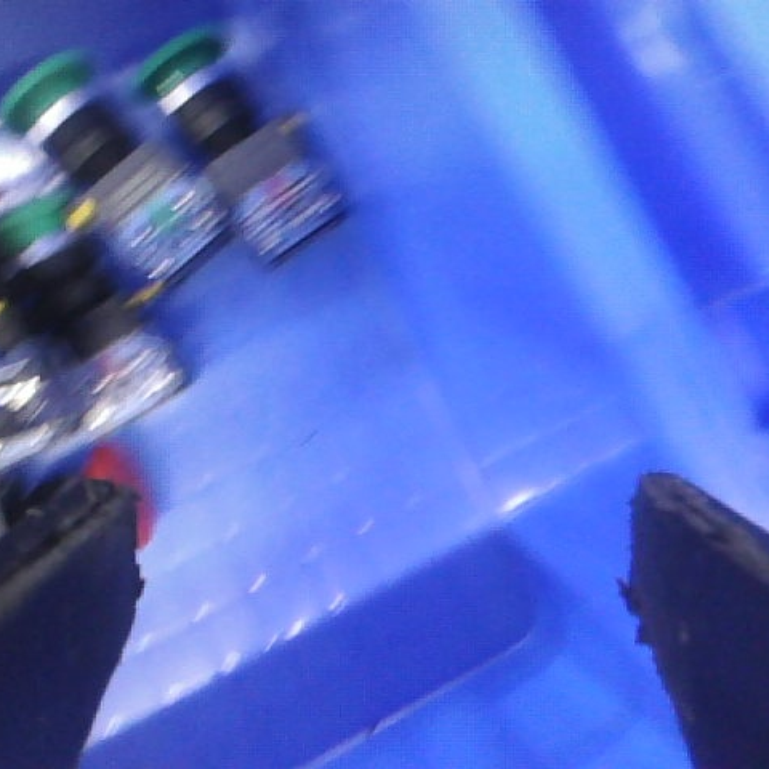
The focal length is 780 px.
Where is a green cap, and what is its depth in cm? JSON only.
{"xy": [63, 72], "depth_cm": 25.0}
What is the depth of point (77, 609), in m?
0.09
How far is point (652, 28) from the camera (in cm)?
16.6
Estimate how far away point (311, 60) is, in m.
0.25
